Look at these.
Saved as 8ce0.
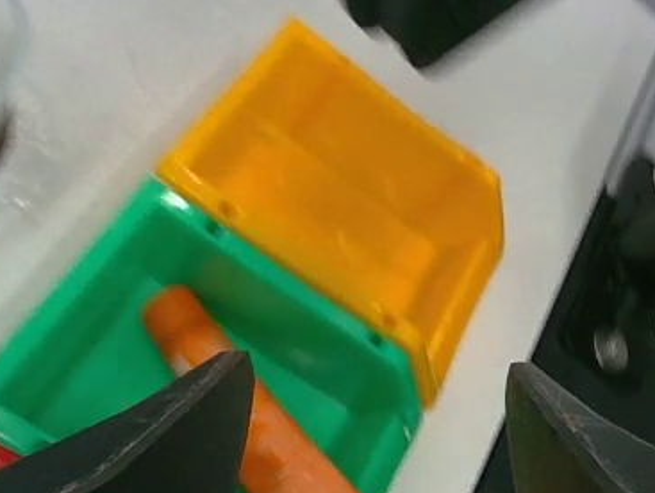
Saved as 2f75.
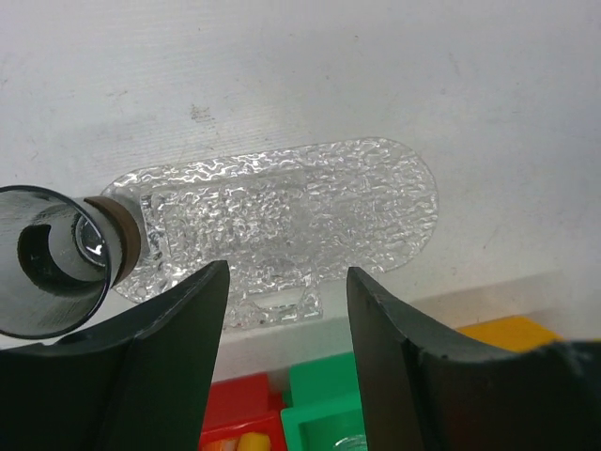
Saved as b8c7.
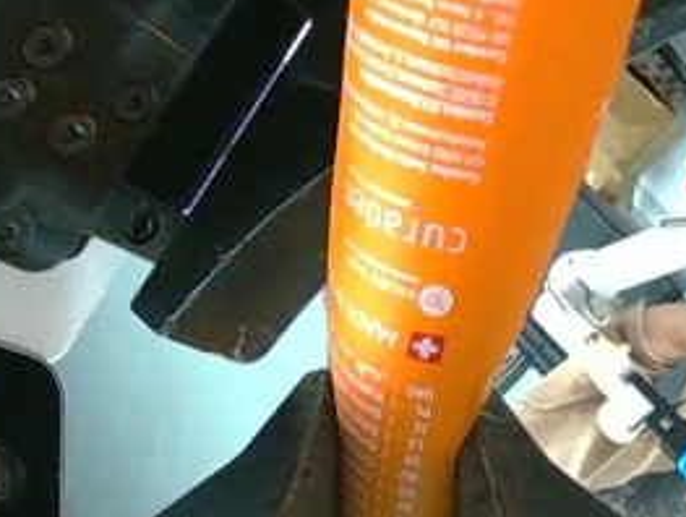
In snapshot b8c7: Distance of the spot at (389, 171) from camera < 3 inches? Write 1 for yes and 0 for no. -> 0
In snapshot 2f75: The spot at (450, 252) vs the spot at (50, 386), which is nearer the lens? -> the spot at (50, 386)
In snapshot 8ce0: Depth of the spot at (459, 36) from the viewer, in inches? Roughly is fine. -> around 5 inches
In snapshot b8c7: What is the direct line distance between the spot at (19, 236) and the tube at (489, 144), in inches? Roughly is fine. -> around 3 inches
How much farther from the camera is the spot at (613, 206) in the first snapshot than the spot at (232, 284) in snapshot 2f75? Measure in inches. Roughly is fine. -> 8 inches
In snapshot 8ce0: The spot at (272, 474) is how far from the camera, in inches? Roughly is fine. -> around 12 inches
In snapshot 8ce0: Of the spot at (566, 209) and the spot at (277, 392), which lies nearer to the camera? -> the spot at (277, 392)
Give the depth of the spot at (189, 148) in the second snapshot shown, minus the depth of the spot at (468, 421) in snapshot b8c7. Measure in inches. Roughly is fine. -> 7 inches
